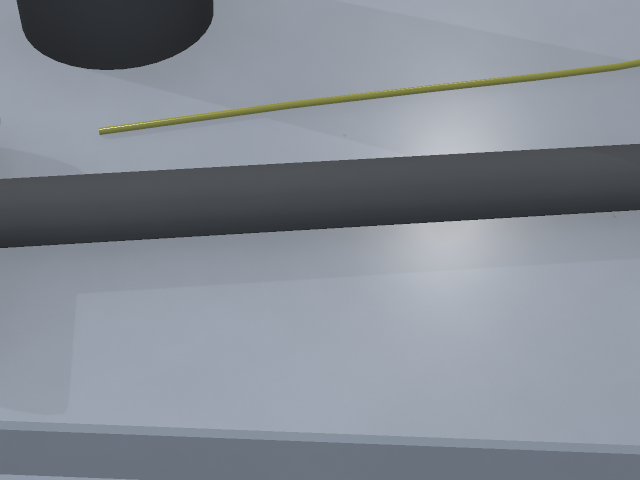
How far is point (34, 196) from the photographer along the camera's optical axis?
0.394 meters

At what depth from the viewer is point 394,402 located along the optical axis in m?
0.363

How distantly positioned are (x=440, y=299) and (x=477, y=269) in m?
0.021

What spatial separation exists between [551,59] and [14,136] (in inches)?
9.19

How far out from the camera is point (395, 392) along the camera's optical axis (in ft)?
1.201

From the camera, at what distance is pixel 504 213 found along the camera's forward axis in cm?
41.2

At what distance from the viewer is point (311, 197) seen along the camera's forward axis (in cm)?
40.0

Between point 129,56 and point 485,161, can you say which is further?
point 129,56

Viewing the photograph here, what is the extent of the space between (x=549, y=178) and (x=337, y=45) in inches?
5.41

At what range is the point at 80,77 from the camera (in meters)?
0.483

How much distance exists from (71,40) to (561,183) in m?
0.216

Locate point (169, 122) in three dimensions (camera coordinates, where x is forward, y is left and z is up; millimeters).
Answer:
(459, 62, 48)

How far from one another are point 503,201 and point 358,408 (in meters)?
0.099

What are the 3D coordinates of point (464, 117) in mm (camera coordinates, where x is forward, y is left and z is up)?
(467, -60, 51)

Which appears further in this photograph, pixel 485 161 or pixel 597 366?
pixel 485 161

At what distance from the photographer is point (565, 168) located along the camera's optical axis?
1.339ft

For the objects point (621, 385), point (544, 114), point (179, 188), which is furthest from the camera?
point (544, 114)

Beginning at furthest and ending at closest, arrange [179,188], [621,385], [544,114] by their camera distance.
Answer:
1. [544,114]
2. [179,188]
3. [621,385]

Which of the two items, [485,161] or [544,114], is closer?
[485,161]

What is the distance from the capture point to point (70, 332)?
382mm

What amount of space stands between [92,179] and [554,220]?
6.78 inches

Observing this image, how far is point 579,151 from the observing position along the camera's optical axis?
0.413 meters

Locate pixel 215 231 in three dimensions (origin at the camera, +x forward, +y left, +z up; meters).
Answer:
(0.405, 0.038, 0.003)
